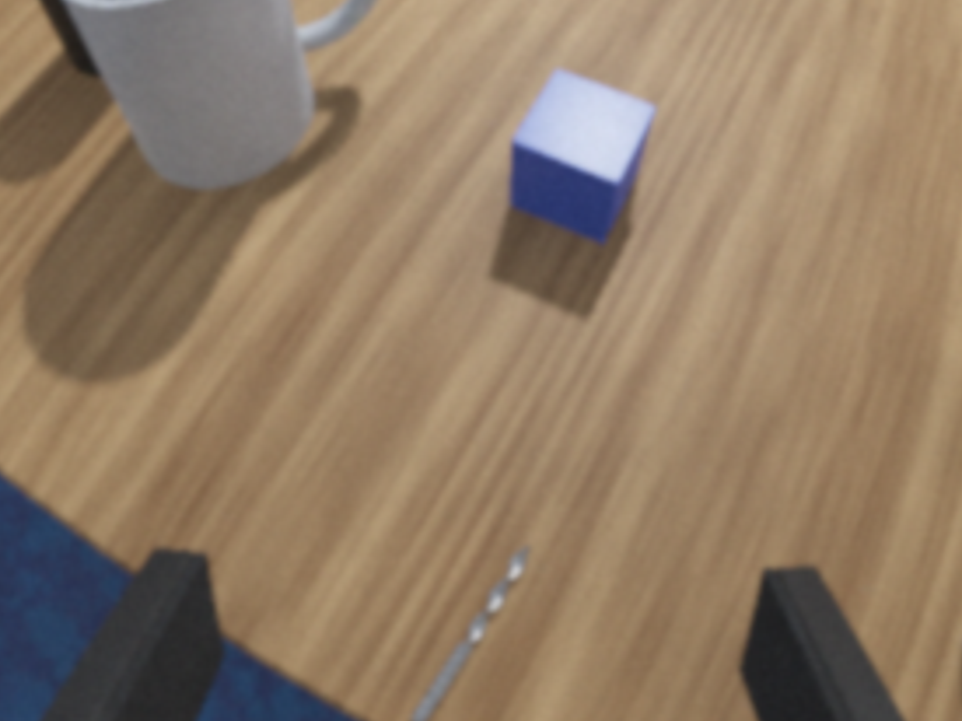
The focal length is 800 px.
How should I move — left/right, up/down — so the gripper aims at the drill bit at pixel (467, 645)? Left 0.005 m / down 0.067 m.
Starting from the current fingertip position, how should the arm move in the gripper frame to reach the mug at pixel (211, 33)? Left 0.079 m / up 0.090 m / forward 0.133 m.
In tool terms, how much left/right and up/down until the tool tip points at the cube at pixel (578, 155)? Right 0.025 m / up 0.052 m.
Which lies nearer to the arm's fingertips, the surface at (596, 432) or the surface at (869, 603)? The surface at (596, 432).
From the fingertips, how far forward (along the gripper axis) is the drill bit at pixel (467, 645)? Around 0.076 m.
